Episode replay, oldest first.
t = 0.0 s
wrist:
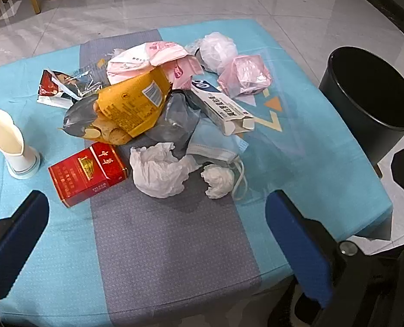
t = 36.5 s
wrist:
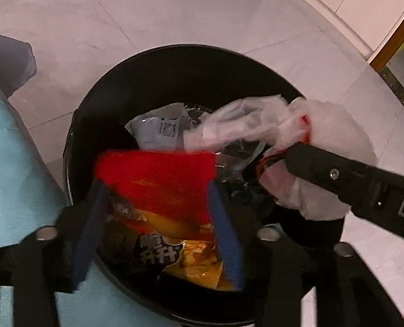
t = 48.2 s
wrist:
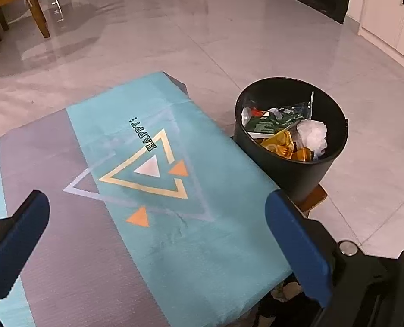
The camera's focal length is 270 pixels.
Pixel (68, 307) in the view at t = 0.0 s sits 23 cm from the camera.
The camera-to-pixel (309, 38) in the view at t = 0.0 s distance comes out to 111 cm.
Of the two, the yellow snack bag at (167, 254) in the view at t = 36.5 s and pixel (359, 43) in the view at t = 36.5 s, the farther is pixel (359, 43) in the view at t = 36.5 s.
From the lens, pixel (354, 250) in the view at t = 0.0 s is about 8 cm away.
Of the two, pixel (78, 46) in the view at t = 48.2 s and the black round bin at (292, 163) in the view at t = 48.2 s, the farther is pixel (78, 46) in the view at t = 48.2 s.
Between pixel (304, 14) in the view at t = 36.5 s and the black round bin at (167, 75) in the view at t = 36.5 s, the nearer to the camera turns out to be the black round bin at (167, 75) in the view at t = 36.5 s.
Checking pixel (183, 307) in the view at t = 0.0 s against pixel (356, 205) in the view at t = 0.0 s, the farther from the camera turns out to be pixel (356, 205) in the view at t = 0.0 s.
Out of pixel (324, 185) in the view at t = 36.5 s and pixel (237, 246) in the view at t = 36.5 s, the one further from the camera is pixel (324, 185) in the view at t = 36.5 s.
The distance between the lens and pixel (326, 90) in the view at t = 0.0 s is 43 cm.
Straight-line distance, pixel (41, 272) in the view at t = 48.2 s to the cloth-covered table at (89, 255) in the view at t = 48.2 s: 8 cm.
